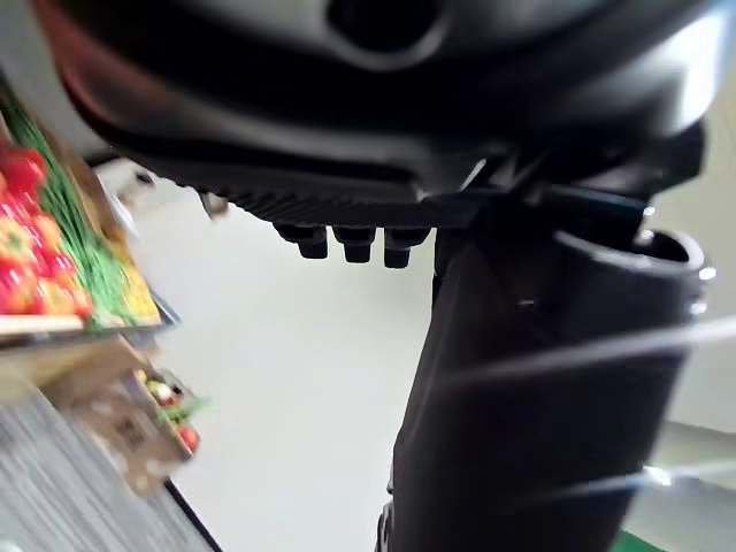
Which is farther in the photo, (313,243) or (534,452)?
(313,243)

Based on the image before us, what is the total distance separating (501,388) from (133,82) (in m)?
0.067

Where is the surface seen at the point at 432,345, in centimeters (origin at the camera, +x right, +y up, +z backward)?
(0.9, -0.9, -6.4)

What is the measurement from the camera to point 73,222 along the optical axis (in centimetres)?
85.3

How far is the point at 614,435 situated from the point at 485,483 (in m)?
0.022

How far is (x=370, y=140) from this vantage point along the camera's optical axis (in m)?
0.046

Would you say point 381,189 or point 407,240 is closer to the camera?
point 381,189

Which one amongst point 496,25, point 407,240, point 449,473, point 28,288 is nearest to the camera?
point 496,25

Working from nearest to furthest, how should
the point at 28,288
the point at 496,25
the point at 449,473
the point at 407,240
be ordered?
the point at 496,25
the point at 449,473
the point at 407,240
the point at 28,288

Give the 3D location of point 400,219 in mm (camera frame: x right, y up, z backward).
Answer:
(4, 16, -72)

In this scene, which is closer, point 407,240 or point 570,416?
point 570,416

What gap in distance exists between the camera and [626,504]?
0.050 metres

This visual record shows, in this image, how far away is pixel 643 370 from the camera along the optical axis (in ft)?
0.149

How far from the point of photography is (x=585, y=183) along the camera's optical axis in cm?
5.0

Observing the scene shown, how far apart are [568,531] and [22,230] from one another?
87.9cm

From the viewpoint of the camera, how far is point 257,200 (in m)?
0.065

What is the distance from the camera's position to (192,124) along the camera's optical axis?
0.150 ft

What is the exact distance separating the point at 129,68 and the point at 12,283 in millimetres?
744

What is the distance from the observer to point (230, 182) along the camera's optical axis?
5.5 cm

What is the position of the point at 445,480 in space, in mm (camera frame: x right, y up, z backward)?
(12, -34, -64)

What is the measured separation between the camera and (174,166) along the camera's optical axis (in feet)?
0.172

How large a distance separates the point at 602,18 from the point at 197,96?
0.047 meters

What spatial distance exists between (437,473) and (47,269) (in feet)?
2.900
